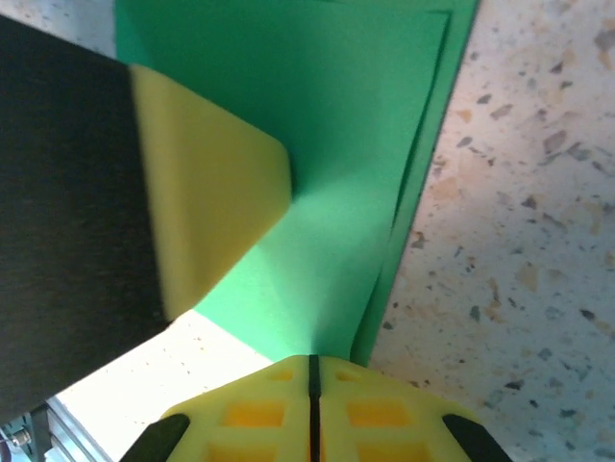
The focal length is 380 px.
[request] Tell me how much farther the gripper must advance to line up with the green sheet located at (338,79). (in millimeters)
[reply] about 11 millimeters
